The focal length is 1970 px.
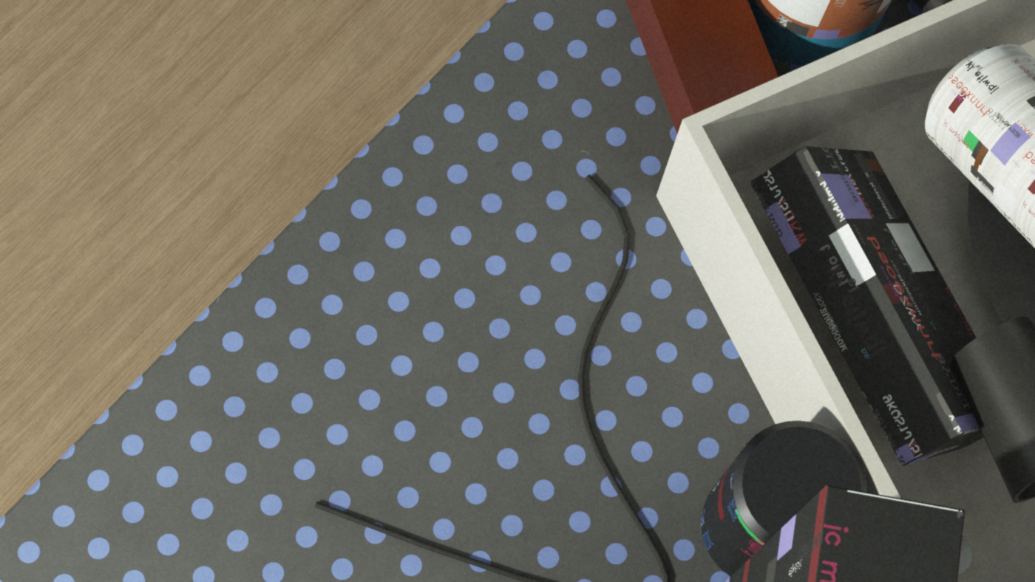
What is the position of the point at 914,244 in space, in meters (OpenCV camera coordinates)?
(0.218, -0.026, 1.082)

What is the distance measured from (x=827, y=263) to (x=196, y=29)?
1.222 m

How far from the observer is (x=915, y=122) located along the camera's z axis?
114.1cm

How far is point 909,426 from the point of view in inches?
39.55

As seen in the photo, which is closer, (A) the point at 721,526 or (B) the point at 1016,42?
(A) the point at 721,526

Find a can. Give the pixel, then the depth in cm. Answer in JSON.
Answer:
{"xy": [774, 487], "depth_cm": 95.5}

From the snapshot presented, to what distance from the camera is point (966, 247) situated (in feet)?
3.677

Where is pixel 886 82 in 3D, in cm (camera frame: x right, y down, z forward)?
(20.5, -11.6, 109.5)

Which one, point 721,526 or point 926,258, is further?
point 926,258

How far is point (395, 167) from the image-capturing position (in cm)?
112.2

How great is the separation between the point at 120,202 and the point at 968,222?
1.157 m

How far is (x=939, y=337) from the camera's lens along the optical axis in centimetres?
103.6

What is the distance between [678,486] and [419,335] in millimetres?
165

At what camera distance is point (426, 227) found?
1113mm

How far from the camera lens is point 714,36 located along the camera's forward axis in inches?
43.16

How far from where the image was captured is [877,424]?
108.9cm

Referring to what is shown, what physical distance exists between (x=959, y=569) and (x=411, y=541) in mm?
297
